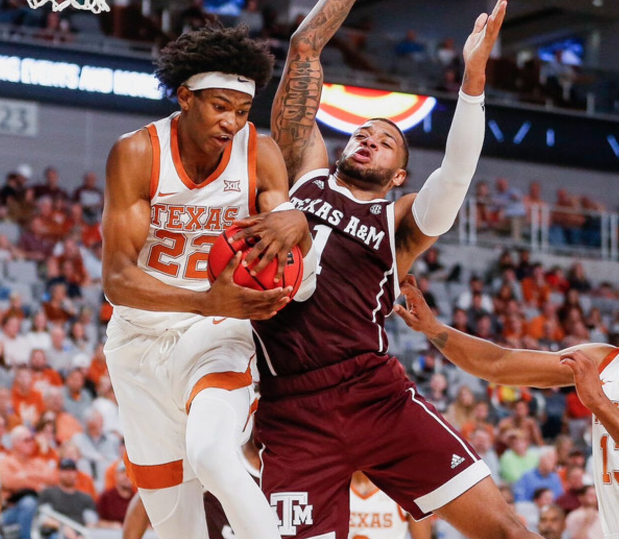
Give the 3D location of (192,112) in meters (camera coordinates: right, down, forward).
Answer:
(-0.42, -0.56, 5.09)

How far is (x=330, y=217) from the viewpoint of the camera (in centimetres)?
528

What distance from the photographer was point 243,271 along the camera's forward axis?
465cm

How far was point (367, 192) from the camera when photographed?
17.6 feet

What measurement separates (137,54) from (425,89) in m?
4.35

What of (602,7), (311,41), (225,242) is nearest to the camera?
(225,242)

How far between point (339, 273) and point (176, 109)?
1410 centimetres

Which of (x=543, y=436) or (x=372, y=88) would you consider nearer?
(x=543, y=436)

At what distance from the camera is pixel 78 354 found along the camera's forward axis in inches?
530

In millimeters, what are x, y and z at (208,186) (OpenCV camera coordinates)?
(-362, -299, 5132)

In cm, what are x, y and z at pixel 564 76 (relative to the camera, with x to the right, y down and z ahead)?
(401, -304, 2261)

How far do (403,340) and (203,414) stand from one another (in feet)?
38.8

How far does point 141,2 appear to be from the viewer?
20.4 m

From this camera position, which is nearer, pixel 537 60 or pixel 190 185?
pixel 190 185

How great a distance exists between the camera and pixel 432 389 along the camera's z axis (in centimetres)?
1500

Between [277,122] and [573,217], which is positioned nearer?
[277,122]

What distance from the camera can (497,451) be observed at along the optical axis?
44.8 ft

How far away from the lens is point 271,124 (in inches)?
226

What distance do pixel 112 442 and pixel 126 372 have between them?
698cm

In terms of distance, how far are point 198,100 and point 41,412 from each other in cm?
730

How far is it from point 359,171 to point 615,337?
1346 cm

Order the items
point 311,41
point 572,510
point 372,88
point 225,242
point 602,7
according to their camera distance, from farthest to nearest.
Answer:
point 602,7
point 372,88
point 572,510
point 311,41
point 225,242

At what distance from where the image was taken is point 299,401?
5086mm
